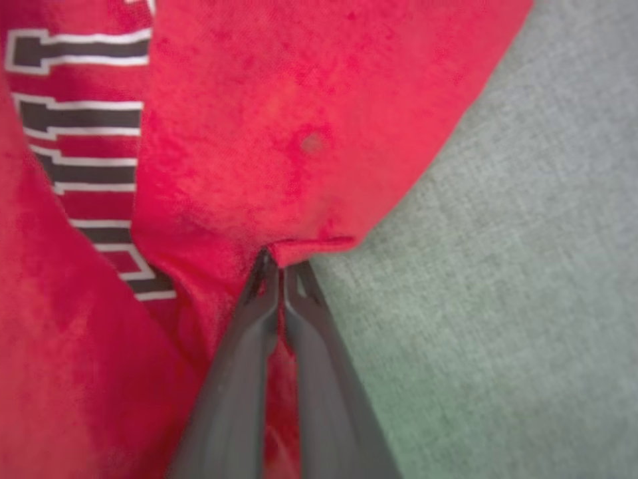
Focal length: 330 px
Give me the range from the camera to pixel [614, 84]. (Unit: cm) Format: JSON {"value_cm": 9.9}
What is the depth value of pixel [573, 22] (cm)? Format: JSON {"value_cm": 9.6}
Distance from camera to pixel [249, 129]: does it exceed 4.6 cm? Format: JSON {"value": true}
